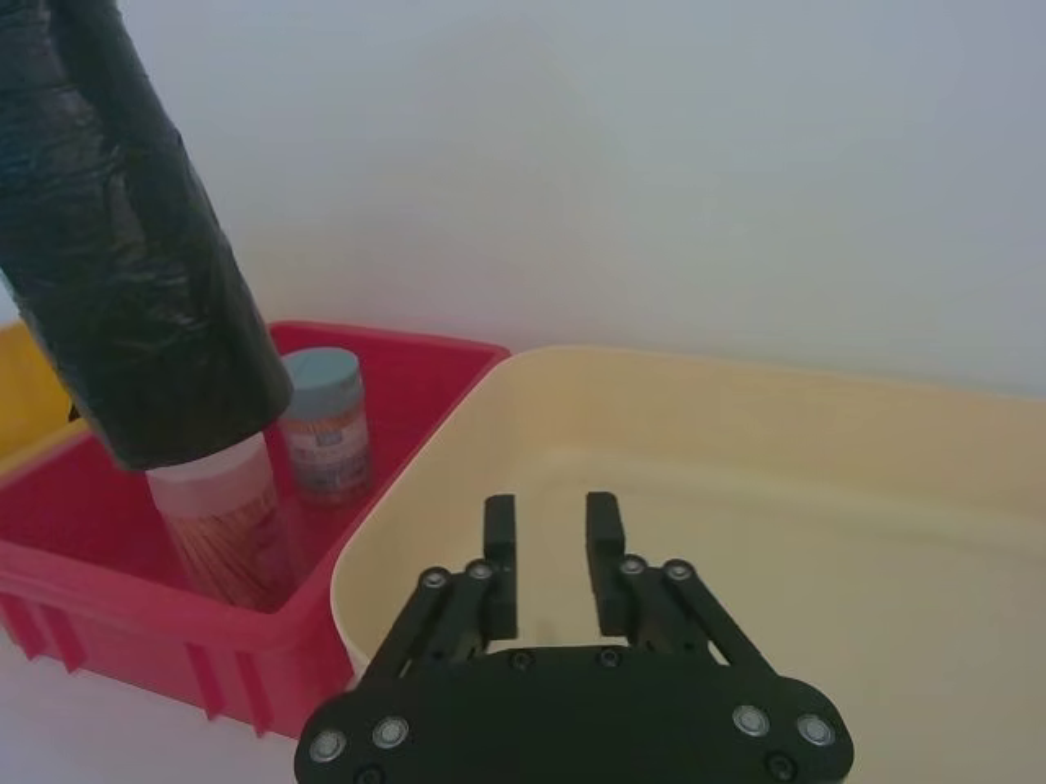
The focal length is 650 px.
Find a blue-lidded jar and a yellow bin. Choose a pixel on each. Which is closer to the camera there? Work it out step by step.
Blue-lidded jar: at (324, 420), depth ≈ 34.1 cm
Yellow bin: at (35, 400), depth ≈ 45.8 cm
Compare the depths: 34.1 < 45.8
Answer: blue-lidded jar
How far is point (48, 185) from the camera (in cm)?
13.1
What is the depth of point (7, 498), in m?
0.28
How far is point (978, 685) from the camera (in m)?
0.27
